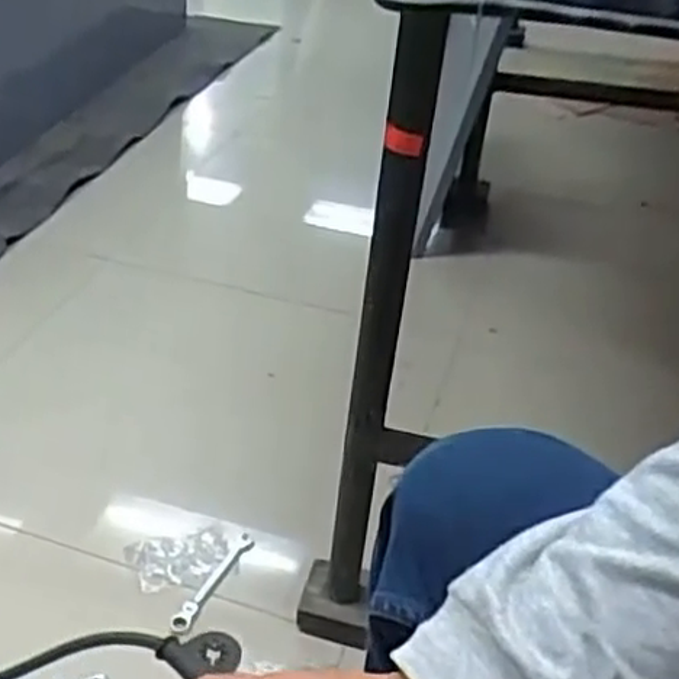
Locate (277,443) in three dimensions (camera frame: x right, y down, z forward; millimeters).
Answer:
(-92, 153, 1364)

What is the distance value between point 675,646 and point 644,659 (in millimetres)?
13

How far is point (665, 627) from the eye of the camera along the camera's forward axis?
15.17 inches

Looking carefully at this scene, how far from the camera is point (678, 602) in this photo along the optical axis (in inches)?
15.20

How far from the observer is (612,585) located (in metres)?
0.386

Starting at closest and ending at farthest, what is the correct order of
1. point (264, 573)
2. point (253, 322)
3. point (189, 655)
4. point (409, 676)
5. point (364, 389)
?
point (409, 676)
point (189, 655)
point (364, 389)
point (264, 573)
point (253, 322)

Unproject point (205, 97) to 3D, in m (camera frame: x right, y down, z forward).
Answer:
(-0.356, -0.627, 2.463)

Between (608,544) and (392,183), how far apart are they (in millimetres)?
369

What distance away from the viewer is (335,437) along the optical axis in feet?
4.502

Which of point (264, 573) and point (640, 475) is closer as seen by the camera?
point (640, 475)

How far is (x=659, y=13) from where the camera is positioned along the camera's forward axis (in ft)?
1.990

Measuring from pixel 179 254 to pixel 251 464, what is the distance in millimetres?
572

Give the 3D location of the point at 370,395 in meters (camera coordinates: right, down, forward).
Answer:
(0.025, 0.049, 0.811)

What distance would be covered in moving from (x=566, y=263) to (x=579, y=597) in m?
1.454

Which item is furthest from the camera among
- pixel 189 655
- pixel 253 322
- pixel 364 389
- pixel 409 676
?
pixel 253 322

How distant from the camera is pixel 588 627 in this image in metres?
0.382

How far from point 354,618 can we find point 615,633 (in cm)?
58.6

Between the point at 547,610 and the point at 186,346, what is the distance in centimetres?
99.9

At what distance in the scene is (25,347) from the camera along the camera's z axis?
4.203ft

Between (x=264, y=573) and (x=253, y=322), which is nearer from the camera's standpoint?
(x=264, y=573)

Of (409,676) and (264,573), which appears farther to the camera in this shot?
(264,573)

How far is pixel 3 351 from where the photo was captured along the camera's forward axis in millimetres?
1266

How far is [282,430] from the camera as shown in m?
1.364
